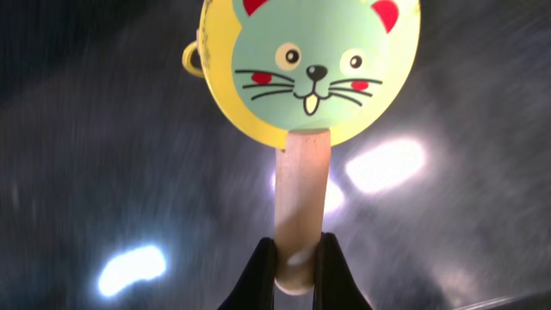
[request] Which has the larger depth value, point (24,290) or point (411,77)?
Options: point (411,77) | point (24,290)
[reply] point (24,290)
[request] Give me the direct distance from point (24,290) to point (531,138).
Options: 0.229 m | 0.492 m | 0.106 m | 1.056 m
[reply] 0.492 m
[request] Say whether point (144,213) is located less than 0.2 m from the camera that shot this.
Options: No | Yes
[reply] No
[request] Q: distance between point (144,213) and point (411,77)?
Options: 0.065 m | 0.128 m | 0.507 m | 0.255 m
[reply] 0.255 m
